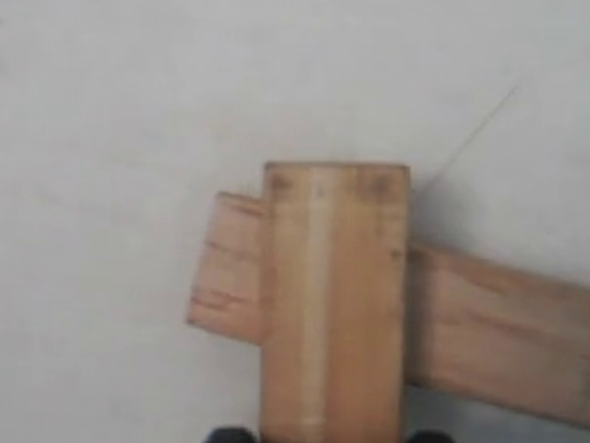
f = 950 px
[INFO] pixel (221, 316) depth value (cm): 12
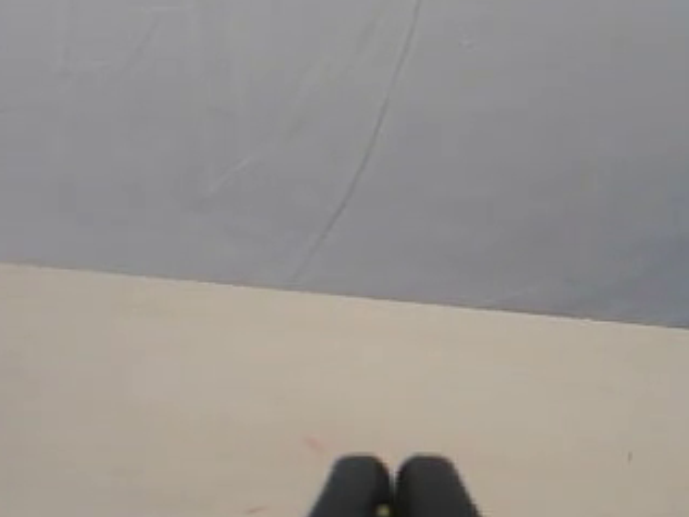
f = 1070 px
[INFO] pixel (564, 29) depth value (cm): 83
